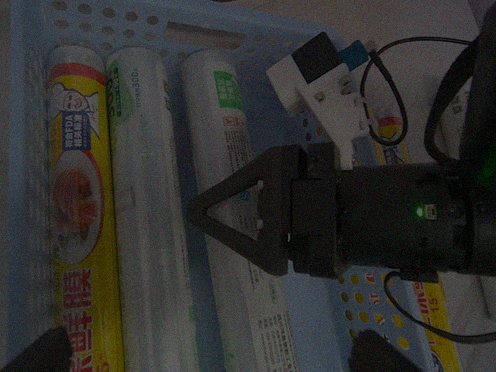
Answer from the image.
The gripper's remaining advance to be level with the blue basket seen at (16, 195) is 6 centimeters.
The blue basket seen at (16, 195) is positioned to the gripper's left.
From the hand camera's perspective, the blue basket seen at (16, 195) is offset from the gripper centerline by 2 centimeters up.
